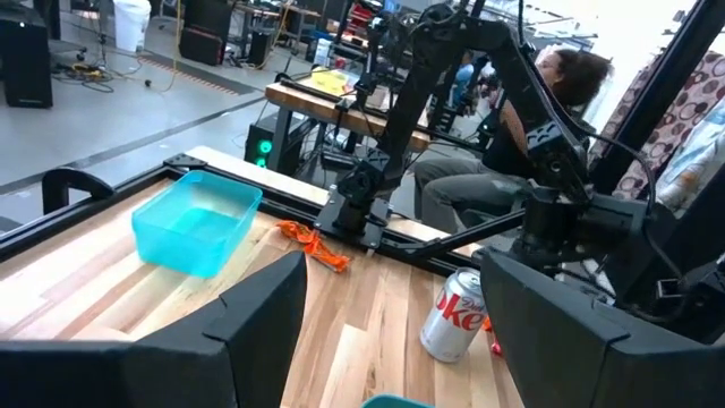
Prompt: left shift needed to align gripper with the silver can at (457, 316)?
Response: No

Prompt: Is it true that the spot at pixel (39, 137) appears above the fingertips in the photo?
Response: Yes.

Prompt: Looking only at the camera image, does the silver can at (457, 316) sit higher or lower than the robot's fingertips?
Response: Lower.

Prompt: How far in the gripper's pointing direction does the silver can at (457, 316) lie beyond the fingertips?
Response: Approx. 29.5 centimetres.

